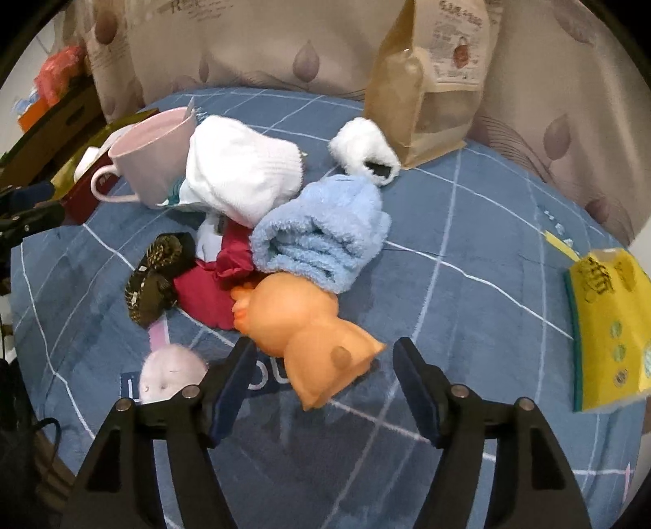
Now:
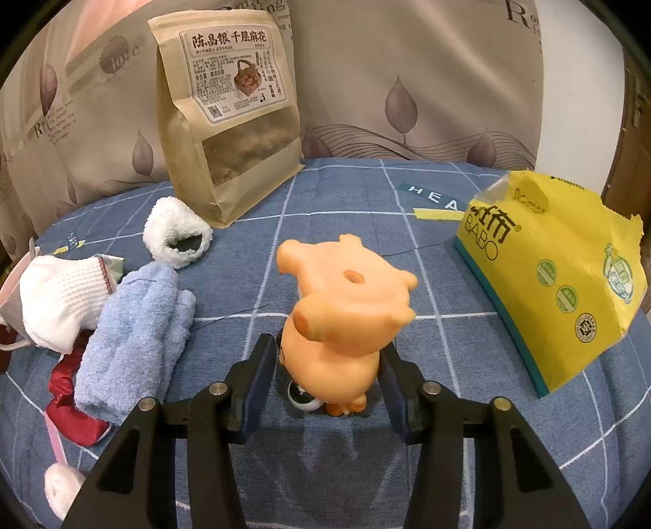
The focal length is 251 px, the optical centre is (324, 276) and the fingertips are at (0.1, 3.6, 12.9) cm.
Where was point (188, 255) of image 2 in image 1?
[379, 180]
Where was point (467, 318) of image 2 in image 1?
[557, 331]
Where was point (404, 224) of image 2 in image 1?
[537, 240]
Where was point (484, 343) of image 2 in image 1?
[561, 353]
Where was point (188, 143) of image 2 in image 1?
[406, 84]
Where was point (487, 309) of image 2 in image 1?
[569, 332]
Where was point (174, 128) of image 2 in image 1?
[393, 63]
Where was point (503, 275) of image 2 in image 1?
[590, 316]
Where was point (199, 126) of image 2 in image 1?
[428, 79]
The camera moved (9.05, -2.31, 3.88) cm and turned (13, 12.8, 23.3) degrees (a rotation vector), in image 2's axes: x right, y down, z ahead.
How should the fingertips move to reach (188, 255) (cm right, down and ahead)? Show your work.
In image 1: (379, 180)
Lens distortion: too large to triangulate
Depth ≈ 19.5 cm
Right of the camera ≈ -11.8 cm
Down from the camera ≈ -1.8 cm
Offset = (right, down, depth) − fingertips = (-11.8, -1.8, 19.5) − (0.1, 3.6, 12.9) = (-11.9, -5.4, 6.6) cm
If I closed now, would that point be between the fingertips? no
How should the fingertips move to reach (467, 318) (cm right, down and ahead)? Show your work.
In image 1: (557, 331)
Lens distortion: too large to triangulate
Depth ≈ 15.3 cm
Right of the camera ≈ 10.0 cm
Down from the camera ≈ 3.0 cm
Offset = (right, down, depth) − fingertips = (10.0, 3.0, 15.3) − (0.1, 3.6, 12.9) = (9.9, -0.6, 2.4) cm
If I closed now, would that point be between the fingertips? no
